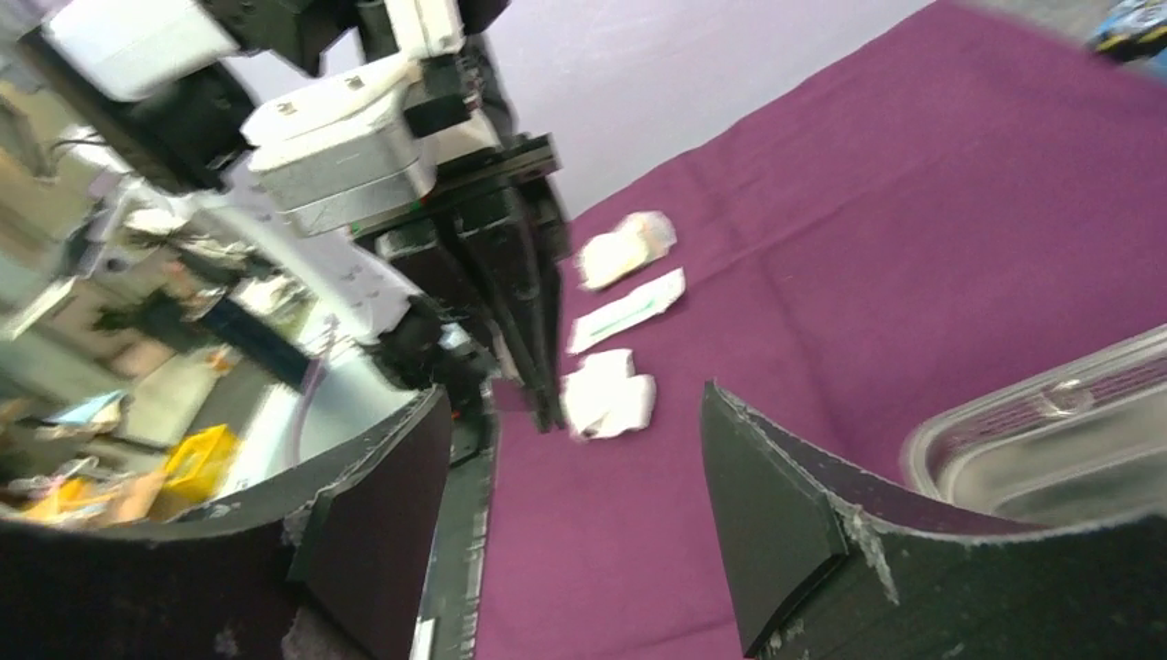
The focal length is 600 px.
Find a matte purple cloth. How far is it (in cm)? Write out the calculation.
Pixel: (917, 216)
Endpoints: (484, 574), (1123, 73)
Apparent size = sqrt((1123 - 484)**2 + (574 - 73)**2) = 812 px
Actual size ~ 62.3 cm
Distance = focal length * actual size / apparent size = 600 * 62.3 / 812 = 46.0 cm
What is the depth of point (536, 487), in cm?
52.2
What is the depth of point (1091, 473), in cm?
28.8
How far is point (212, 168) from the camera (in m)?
0.439
